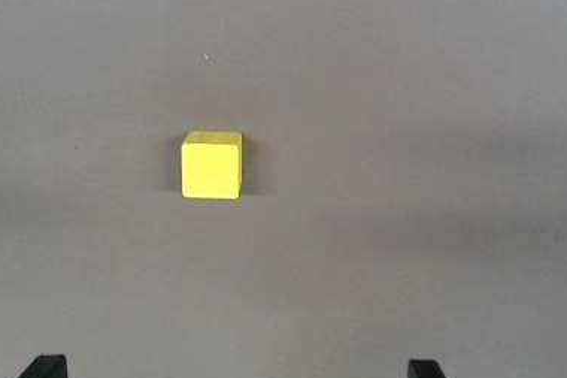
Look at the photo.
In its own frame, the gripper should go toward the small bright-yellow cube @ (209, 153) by 47 millimeters to the left and 30 millimeters up.
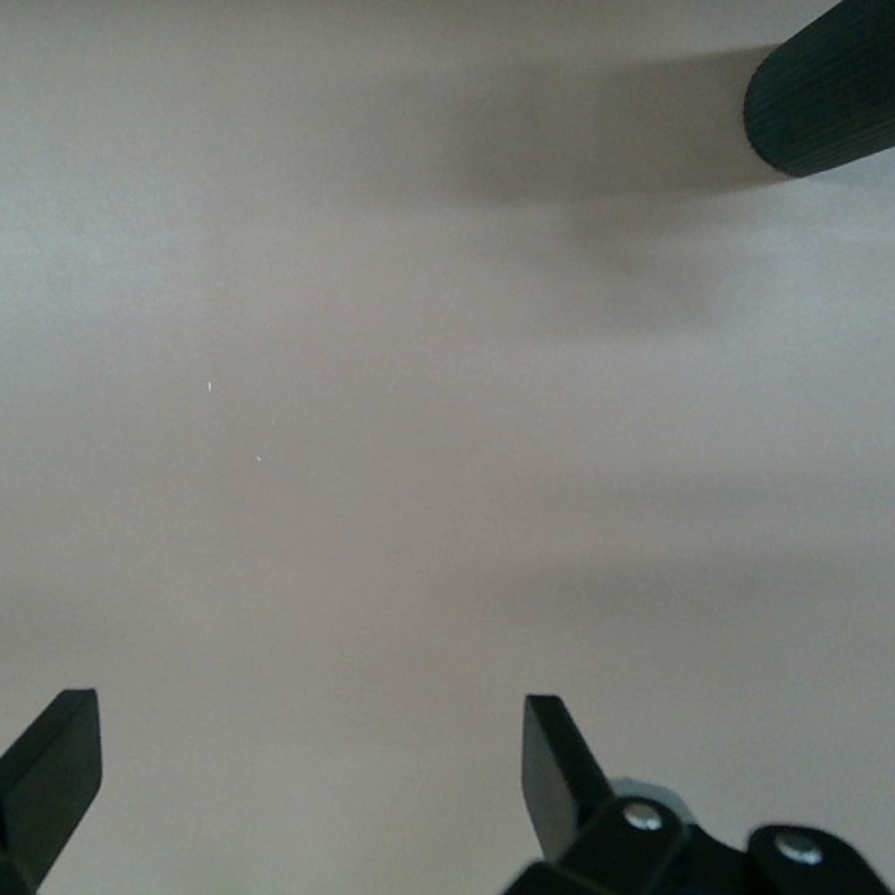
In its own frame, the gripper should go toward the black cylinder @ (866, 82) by 281 millimeters to the right and 230 millimeters up.
